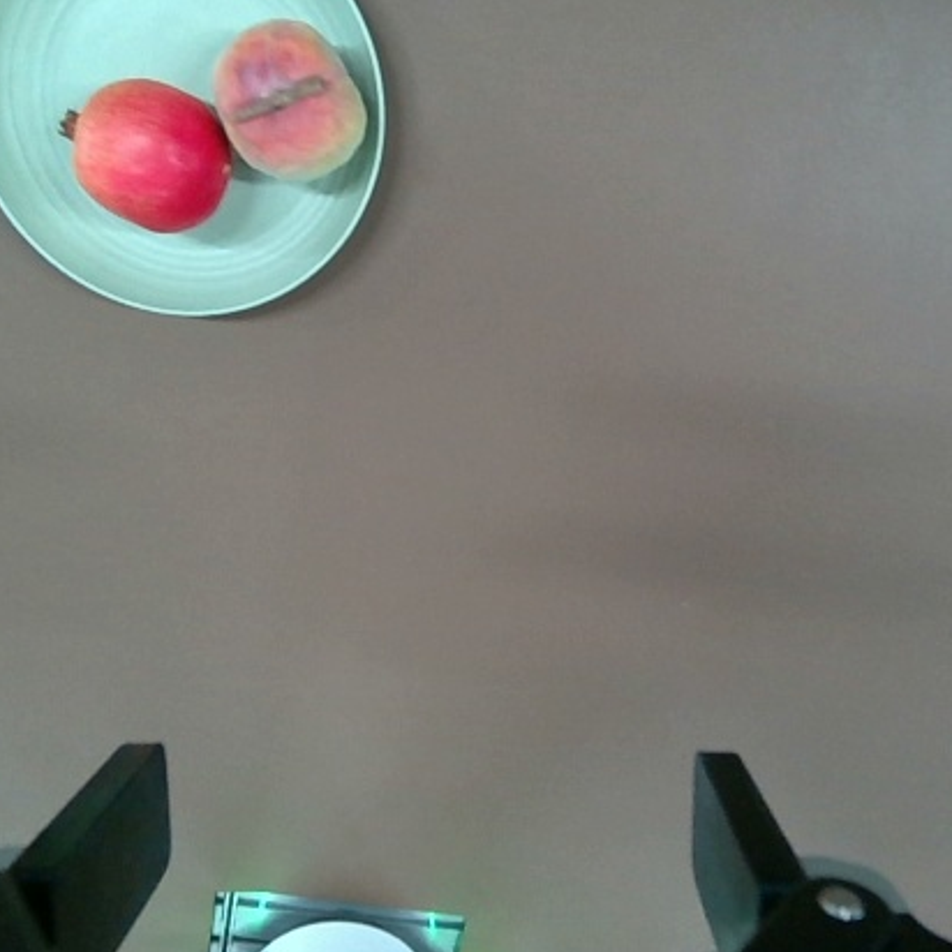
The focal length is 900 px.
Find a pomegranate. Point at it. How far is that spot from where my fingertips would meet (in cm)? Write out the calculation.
Where the fingertips would meet: pixel (439, 768), depth ≈ 16.4 cm
Pomegranate: pixel (151, 155), depth ≈ 43.9 cm
Forward = object depth − fingertip depth = 43.9 − 16.4 = 27.5 cm
Right of the fingertips ≈ -16.0 cm
Down from the fingertips ≈ -20.1 cm
Distance = √(forward² + right² + down²) = √(27.5² + (-16.0)² + (-20.1)²) = 37.6 cm
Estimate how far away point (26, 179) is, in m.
0.502
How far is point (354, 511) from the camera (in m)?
0.580
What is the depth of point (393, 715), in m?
0.627
